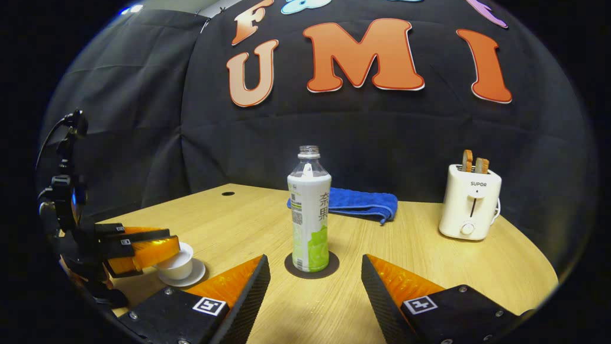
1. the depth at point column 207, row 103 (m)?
0.735m
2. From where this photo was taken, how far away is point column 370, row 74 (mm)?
426mm
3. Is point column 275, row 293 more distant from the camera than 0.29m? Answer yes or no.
No
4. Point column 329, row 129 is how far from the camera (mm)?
537mm
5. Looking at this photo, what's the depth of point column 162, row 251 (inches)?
6.8in
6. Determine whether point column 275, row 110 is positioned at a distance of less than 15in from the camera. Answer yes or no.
No
